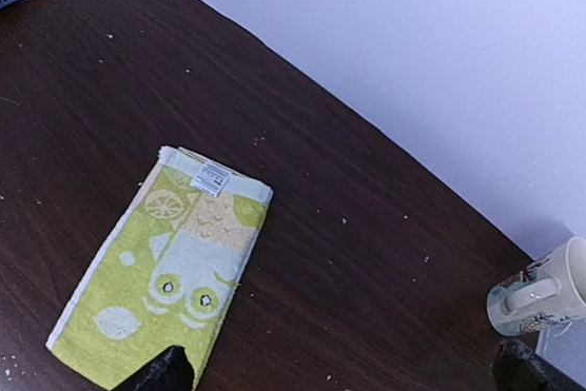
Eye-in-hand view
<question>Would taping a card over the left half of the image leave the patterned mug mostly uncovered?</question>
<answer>yes</answer>
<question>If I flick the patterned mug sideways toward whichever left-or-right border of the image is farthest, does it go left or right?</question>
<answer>left</answer>
